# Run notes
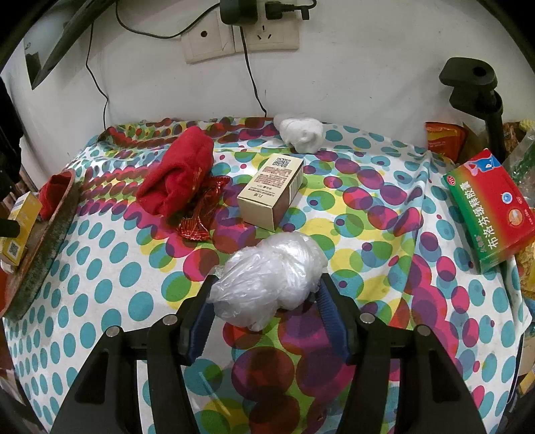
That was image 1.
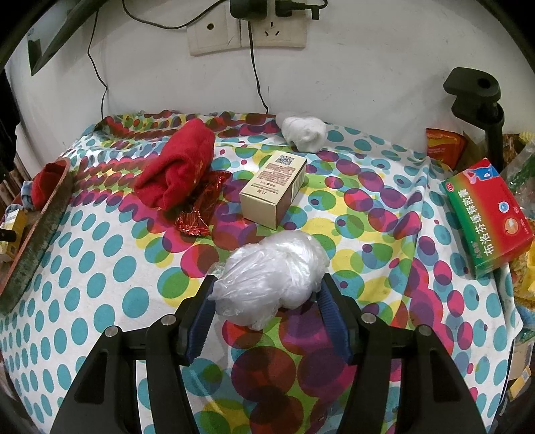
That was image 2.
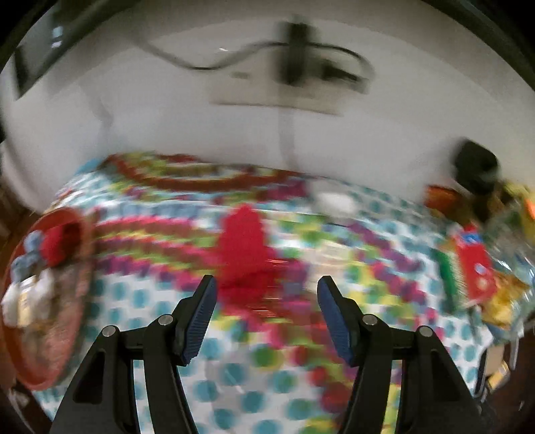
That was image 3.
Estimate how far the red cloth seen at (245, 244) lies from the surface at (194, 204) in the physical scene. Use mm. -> 131
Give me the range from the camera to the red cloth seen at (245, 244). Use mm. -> 184
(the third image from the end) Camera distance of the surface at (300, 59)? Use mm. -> 199
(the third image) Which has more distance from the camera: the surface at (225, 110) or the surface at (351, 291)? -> surface at (225, 110)
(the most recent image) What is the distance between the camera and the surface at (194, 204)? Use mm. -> 275
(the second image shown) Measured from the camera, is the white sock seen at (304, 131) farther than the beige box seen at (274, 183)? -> yes
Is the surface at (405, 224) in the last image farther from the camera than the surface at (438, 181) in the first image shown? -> yes
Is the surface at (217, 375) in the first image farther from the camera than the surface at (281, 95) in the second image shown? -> no
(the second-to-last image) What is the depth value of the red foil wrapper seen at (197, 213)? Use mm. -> 146
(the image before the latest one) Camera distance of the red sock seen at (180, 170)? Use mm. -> 132
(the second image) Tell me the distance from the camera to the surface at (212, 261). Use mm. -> 140
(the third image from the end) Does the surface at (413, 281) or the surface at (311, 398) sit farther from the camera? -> surface at (413, 281)
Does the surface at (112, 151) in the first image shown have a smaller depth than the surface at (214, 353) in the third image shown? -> no
